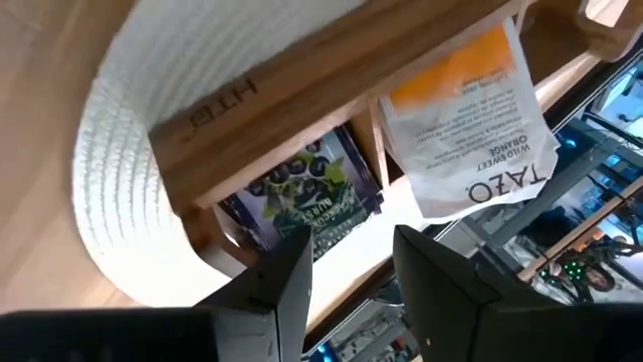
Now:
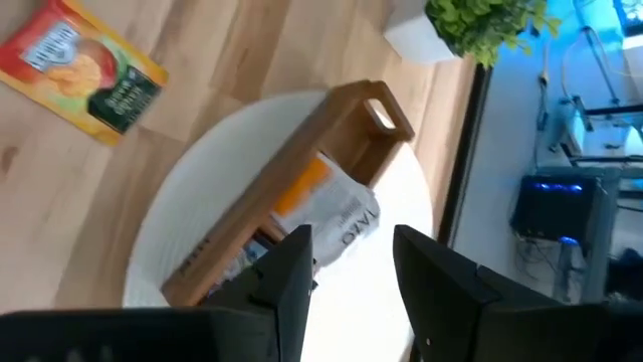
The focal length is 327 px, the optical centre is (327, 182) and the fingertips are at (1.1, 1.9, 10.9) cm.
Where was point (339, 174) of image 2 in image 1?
[520, 76]
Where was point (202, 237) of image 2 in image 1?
[239, 72]
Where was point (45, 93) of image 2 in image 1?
out of view
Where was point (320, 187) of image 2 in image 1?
[482, 87]
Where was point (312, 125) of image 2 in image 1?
out of view
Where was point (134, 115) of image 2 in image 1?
out of view
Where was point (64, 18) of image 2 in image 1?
out of view
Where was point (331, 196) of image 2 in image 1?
[489, 112]
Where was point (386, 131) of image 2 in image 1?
[584, 23]
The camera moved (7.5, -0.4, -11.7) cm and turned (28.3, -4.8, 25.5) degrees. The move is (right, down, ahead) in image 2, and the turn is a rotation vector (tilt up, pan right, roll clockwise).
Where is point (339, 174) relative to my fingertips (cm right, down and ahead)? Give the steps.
Match in image 1: (520, 76)
Lens distortion: small
With the camera's turn undone = (520, 76) rotated by (-28.3, 4.8, -25.5) degrees = (510, 160)
Parallax in x = 510 − 339 = 171 px
Pixels from centre = 510 − 327 = 183 px
Depth = (focal length × move right − pixels from centre × move ahead) ÷ parallax = (327 × 7.5 − 183 × (-11.7)) ÷ 171 = (2452.5 − (-2141.1)) ÷ 171 = 4593.6 ÷ 171 = 26.9 cm
Right of the camera = (x − centre x) × depth ÷ focal length = (339 − 327) × 26.9 ÷ 327 = 1.0 cm
Down from the camera = (y − centre y) × depth ÷ focal length = (174 − 182) × 26.9 ÷ 327 = -0.7 cm
Offset = (right, down, depth) − fingertips = (1.0, -0.7, 26.9) − (1.1, 1.9, 10.9) = (-0.1, -2.6, 16.0) cm
Would the fingertips close on that exact spot? no
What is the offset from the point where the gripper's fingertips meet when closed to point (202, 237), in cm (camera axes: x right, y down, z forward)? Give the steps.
Match in image 1: (239, 72)
Lens distortion: small
With the camera's turn undone = (239, 72) rotated by (-28.3, 4.8, -25.5) degrees = (266, 274)
Parallax in x = 266 − 202 = 64 px
Pixels from centre = 266 − 327 = -61 px
Depth = (focal length × move right − pixels from centre × move ahead) ÷ parallax = (327 × 7.5 − (-61) × (-11.7)) ÷ 64 = (2452.5 − 713.7) ÷ 64 = 1738.8 ÷ 64 = 27.2 cm
Right of the camera = (x − centre x) × depth ÷ focal length = (202 − 327) × 27.2 ÷ 327 = -10.4 cm
Down from the camera = (y − centre y) × depth ÷ focal length = (237 − 182) × 27.2 ÷ 327 = 4.6 cm
Offset = (right, down, depth) − fingertips = (-10.4, 4.6, 27.2) − (1.1, 1.9, 10.9) = (-11.5, 2.7, 16.3) cm
Would the fingertips close on that exact spot? no
